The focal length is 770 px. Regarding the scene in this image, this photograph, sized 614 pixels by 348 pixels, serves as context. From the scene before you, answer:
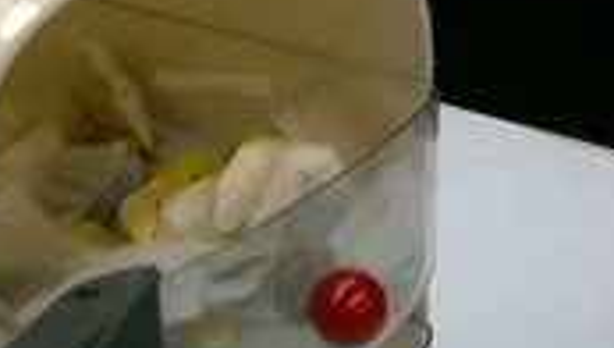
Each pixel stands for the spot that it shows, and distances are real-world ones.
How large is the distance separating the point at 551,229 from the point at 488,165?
0.080 meters

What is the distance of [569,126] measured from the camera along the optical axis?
106.8cm

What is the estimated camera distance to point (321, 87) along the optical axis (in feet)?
0.715

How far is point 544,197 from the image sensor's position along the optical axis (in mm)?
452

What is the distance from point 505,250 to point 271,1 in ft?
0.809

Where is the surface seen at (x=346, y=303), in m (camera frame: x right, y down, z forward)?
(0.009, 0.029, 0.170)

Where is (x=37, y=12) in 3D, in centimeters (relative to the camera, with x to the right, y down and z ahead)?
(-3.9, -2.4, 12.0)

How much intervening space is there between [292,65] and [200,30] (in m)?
0.030

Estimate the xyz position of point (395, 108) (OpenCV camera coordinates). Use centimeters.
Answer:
(2.4, -1.7, 20.6)

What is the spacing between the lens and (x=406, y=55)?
7.91 inches

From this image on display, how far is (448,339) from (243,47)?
188 mm

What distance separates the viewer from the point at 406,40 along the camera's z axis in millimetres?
199

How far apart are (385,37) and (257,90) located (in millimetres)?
44

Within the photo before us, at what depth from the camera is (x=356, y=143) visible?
0.214 metres

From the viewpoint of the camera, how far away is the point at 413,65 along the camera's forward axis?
0.201 m

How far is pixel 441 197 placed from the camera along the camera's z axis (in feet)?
1.518

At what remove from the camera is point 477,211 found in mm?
446
